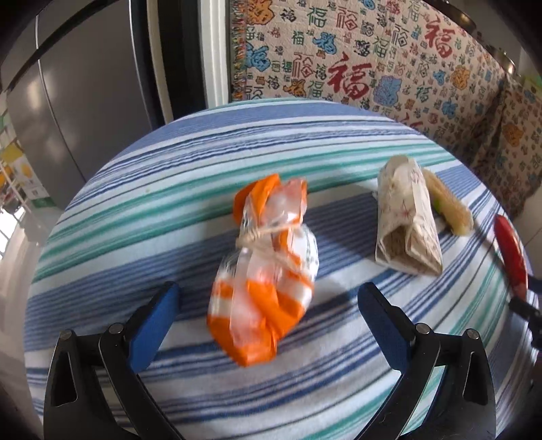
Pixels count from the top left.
Prompt: Is the point at (105, 176) at a shallower depth than the point at (324, 359)?
Response: no

Prompt: Determine the distance from the point at (243, 371) to the point at (144, 348). Report lengths in m. Leave out the unit.
Response: 0.051

Prompt: Give the depth of the point at (159, 333) relative to the camera. Report lengths in m. Leave out the unit.
Response: 0.079

Prompt: For this image, determine the depth of the point at (144, 348). Report lengths in m. Leave out the unit.
Response: 0.063

